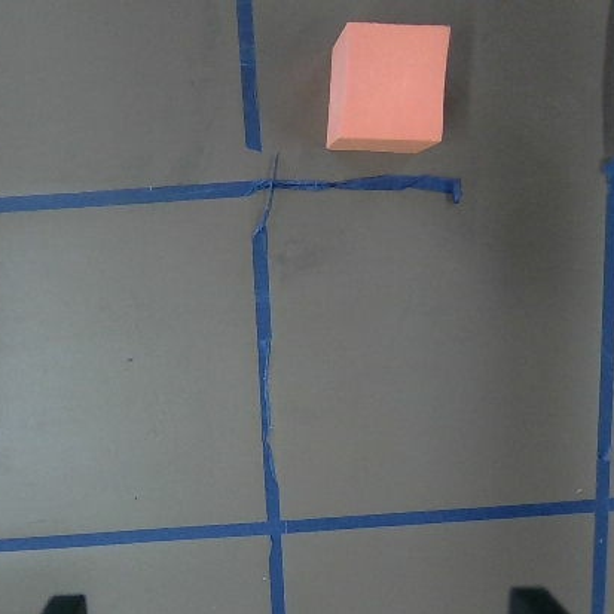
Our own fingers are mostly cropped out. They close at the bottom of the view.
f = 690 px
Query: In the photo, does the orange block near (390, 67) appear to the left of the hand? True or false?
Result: False
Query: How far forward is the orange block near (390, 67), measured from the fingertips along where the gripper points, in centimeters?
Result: About 25.2 centimeters
